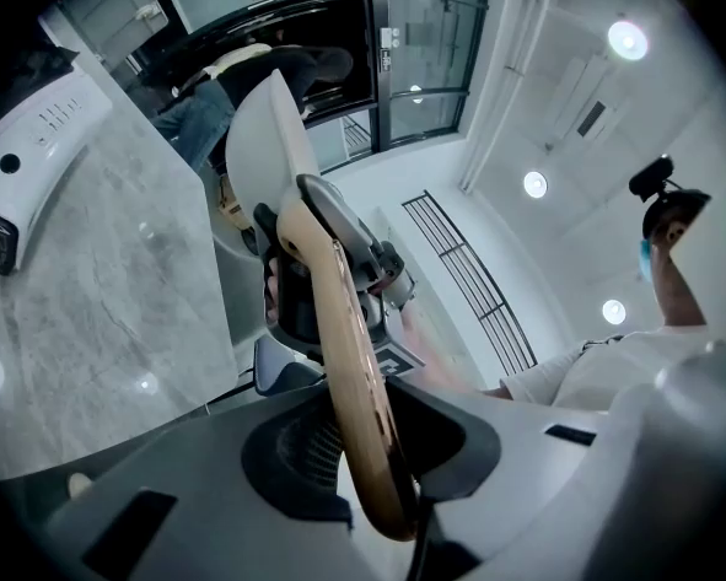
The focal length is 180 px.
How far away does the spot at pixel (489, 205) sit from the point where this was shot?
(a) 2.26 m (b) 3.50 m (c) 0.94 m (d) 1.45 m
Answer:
(b) 3.50 m
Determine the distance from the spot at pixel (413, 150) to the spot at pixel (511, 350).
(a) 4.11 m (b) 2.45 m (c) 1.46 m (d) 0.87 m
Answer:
(a) 4.11 m
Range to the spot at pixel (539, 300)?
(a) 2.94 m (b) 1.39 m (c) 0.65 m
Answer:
(a) 2.94 m
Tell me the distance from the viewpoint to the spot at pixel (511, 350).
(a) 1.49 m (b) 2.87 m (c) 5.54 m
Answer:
(b) 2.87 m
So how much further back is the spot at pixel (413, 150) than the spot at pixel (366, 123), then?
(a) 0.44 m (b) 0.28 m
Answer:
(a) 0.44 m
